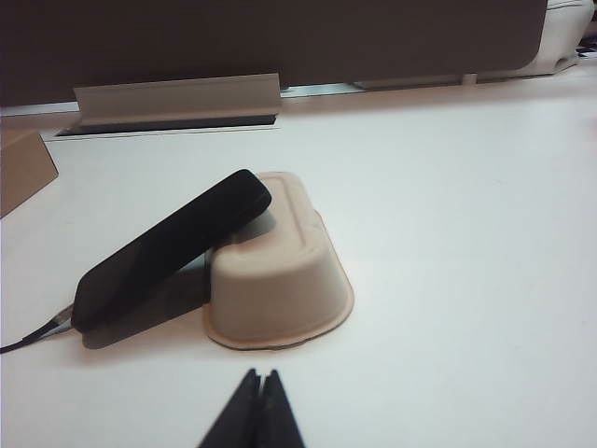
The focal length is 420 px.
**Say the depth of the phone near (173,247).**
30.9 centimeters

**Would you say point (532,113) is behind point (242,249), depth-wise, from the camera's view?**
yes

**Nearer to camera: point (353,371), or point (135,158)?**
point (353,371)

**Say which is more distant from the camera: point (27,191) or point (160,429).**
point (27,191)

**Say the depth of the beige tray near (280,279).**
27.9 centimeters

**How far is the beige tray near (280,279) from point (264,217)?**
7.0 centimeters

